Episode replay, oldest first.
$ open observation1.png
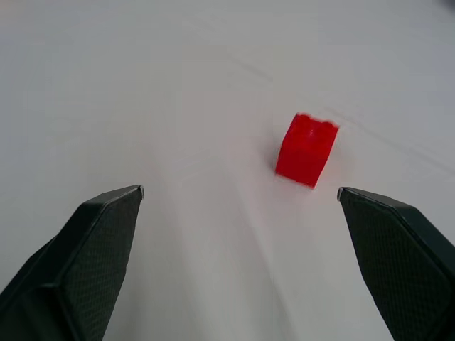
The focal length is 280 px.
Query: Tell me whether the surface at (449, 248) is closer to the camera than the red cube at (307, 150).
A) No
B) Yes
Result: B
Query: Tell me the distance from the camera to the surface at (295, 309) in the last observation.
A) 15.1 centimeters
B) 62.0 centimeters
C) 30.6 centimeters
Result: A
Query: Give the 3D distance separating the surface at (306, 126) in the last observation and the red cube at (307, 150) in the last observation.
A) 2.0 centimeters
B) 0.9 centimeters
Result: A
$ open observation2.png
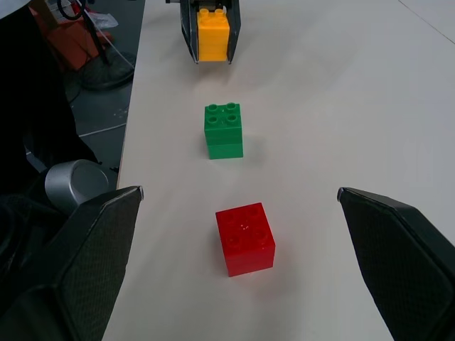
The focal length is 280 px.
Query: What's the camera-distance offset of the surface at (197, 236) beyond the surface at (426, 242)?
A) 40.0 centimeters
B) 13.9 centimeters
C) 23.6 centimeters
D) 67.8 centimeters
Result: B
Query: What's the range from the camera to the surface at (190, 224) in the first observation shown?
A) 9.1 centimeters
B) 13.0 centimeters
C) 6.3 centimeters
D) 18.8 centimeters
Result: D
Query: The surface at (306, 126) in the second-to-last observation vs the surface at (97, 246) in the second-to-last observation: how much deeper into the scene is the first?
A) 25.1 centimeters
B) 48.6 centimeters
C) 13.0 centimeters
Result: C
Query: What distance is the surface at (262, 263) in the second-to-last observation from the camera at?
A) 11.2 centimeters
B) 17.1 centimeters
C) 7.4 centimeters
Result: B
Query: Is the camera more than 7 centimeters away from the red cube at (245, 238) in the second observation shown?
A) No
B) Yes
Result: B
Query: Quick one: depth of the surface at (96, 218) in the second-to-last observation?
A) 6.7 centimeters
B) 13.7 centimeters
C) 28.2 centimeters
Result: A
